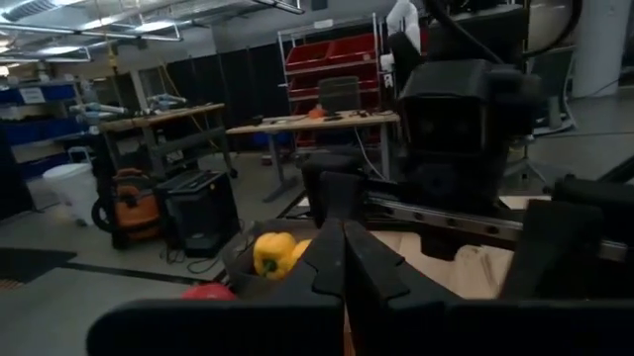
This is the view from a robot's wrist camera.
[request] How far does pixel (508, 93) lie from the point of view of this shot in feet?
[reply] 0.5ft or so.
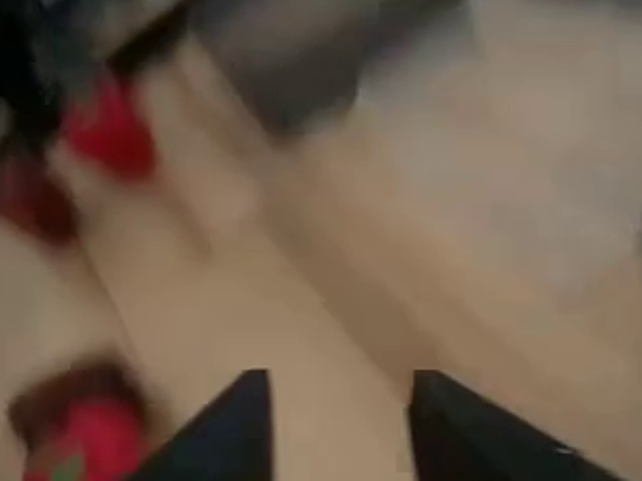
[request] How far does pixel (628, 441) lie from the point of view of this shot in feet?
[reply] 0.9ft or so.
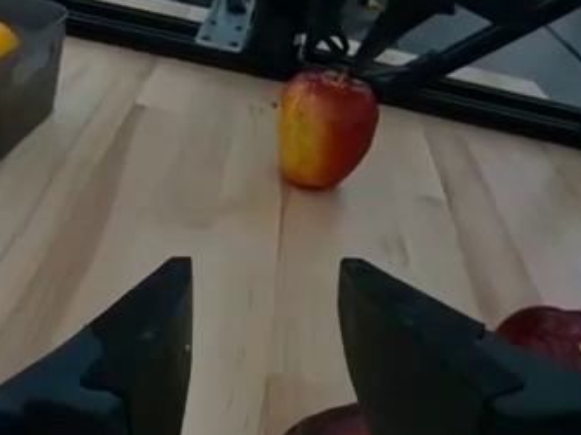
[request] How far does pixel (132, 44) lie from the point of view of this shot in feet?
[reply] 1.9ft or so.
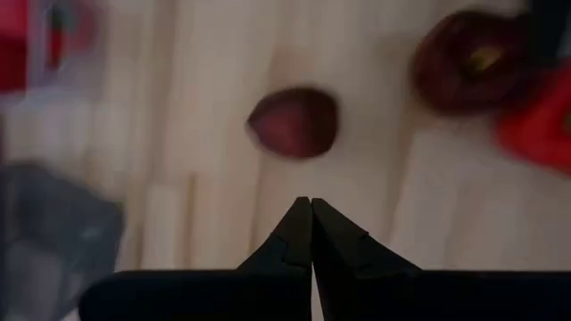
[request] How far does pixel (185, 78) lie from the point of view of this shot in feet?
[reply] 1.0ft or so.
